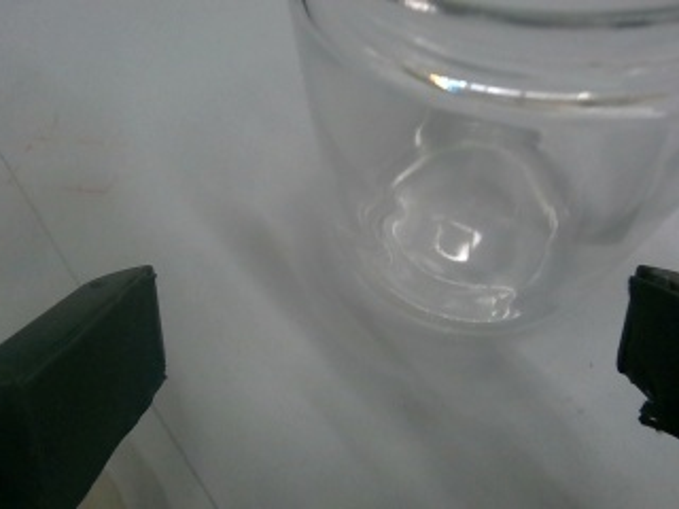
Depth of point [164, 240] from the viewer? Use metres.
0.157
Judging from the image, how far is point [461, 325] from point [675, 367]? Use metres.
0.064
Point [323, 147] to point [164, 240], how far? Use metres.
0.066
Where along the depth axis is point [461, 325], counting from the camera? Use metres.
0.136
Between point [675, 367] and point [323, 147], which is at greater depth?
point [323, 147]
Which is farther out, point [249, 342] or point [251, 215]?
point [251, 215]
In this picture, how far from the camera is point [92, 155]? Use metres.
0.178
Estimate the true distance between point [251, 215] and point [249, 342]. Use metres.
0.045
